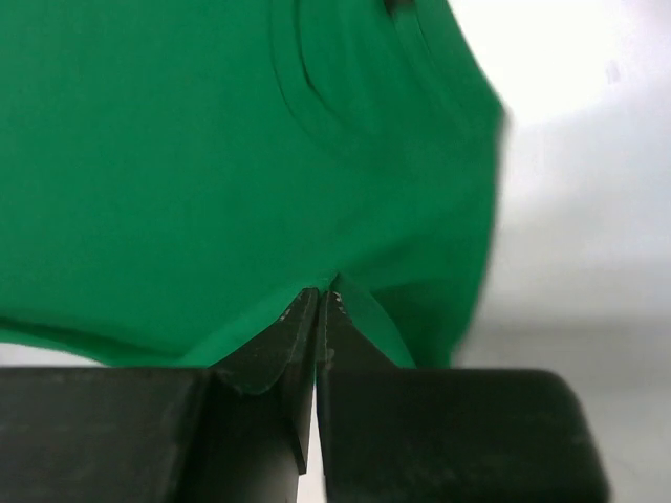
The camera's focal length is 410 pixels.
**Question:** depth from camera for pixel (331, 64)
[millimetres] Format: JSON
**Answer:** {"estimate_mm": 222}

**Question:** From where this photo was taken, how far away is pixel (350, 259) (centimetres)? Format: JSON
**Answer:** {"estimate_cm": 22.7}

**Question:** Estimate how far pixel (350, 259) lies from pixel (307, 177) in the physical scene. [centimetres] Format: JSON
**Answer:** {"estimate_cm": 5.4}

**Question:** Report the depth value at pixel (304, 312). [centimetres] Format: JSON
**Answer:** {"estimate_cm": 11.7}

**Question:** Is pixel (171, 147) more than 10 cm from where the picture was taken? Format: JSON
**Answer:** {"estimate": true}

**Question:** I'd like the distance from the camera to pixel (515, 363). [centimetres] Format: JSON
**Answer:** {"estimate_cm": 20.9}

